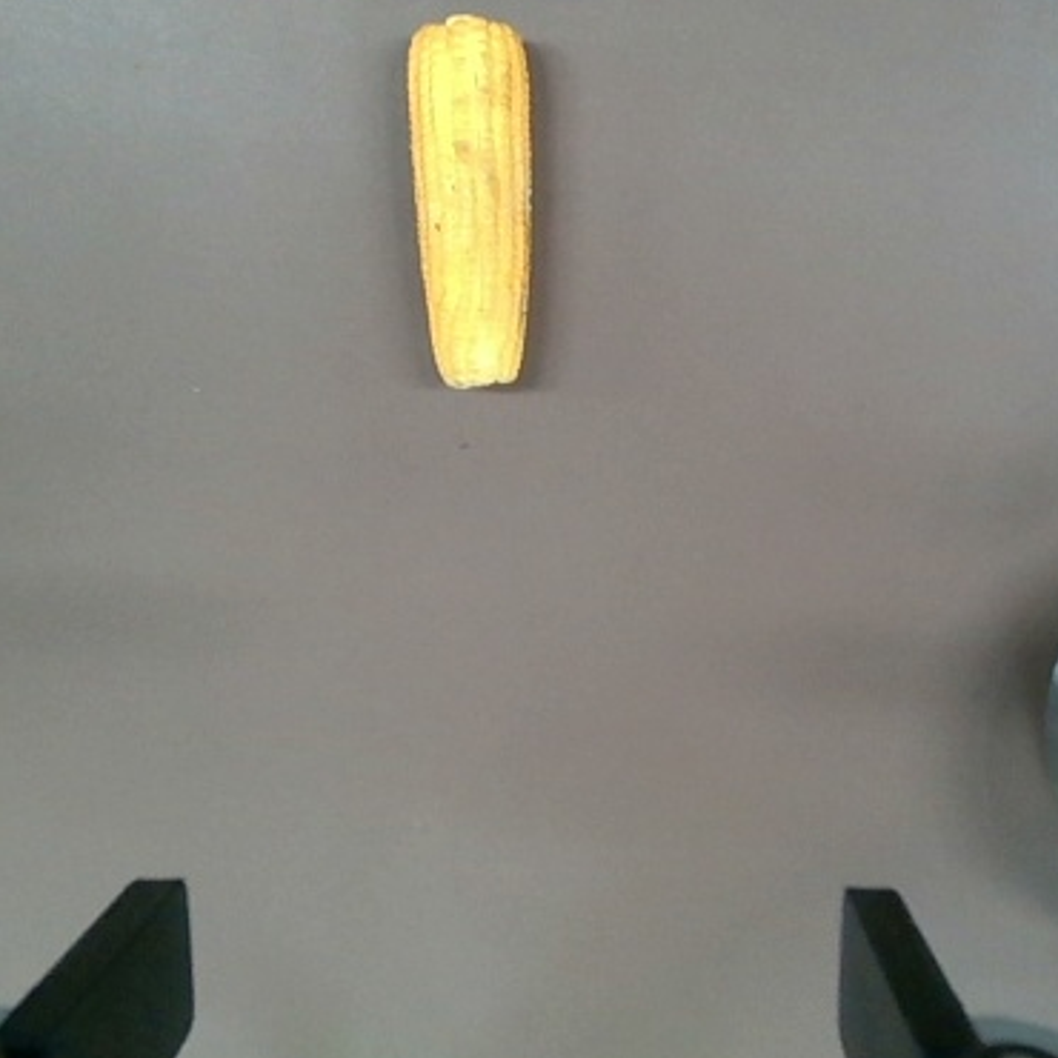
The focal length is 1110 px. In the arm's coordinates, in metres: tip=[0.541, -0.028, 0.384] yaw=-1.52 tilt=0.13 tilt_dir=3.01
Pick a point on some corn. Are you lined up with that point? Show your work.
Corn: at (467, 64)
Spot straight below the gripper: (587, 440)
Gap right in the picture ~ -0.046 m
Gap up in the picture ~ 0.166 m
Picture right, in the arm's axes = (cos(yaw), sin(yaw)) = (cos(-1.52), sin(-1.52)) = (0.051, -0.999)
Picture up, in the arm's axes = (-sin(yaw), cos(yaw)) = (0.999, 0.051)
Move = gap right * picture right + gap up * picture up = -0.046 * (0.051, -0.999) + 0.166 * (0.999, 0.051) = (0.163, 0.054) m
New position = tip + move = (0.541, -0.028) + (0.163, 0.054) = (0.704, 0.026) m
Distance to move = sqrt(0.163**2 + 0.054**2) = 0.172 m
Lined up (within 0.02 m)? 0.172 >= 0.02, so no
